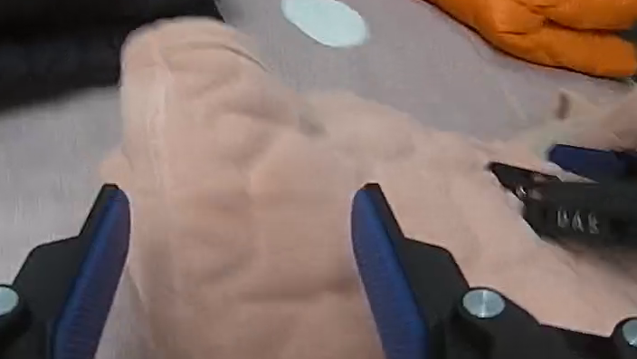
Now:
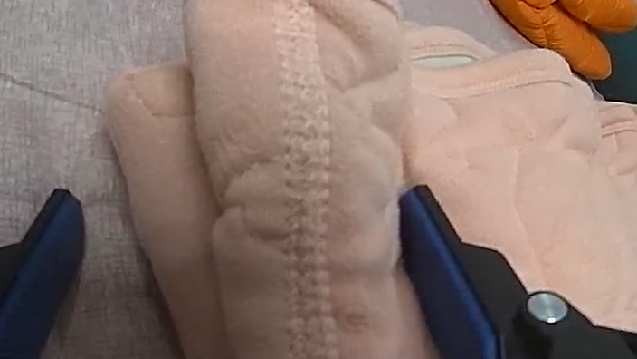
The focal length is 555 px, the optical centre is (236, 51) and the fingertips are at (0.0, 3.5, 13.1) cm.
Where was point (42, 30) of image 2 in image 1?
[68, 148]
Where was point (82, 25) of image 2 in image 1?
[92, 141]
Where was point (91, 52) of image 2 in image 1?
[99, 156]
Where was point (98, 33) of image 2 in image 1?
[102, 145]
